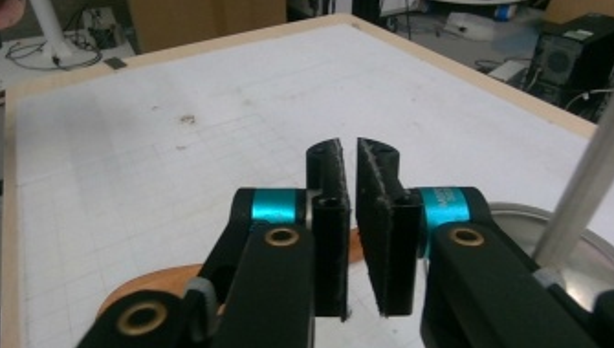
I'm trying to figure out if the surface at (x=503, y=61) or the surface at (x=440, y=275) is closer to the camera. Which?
surface at (x=440, y=275)
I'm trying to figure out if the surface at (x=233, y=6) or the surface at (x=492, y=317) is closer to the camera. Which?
surface at (x=492, y=317)
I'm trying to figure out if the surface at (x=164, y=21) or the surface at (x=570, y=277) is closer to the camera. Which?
surface at (x=570, y=277)
